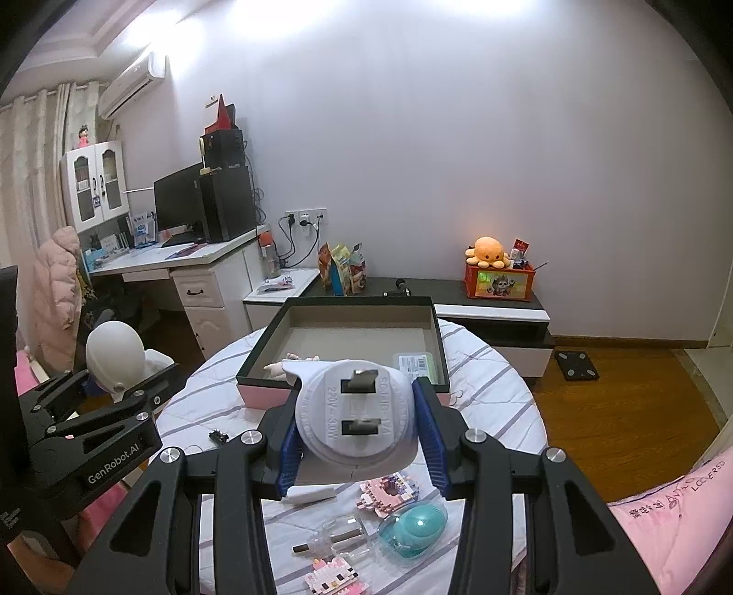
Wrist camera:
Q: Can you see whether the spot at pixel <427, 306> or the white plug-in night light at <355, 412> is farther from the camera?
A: spot at pixel <427, 306>
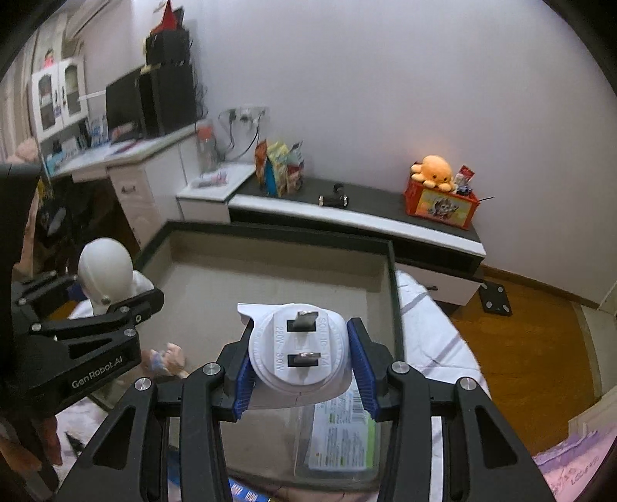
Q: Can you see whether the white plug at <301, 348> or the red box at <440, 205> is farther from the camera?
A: red box
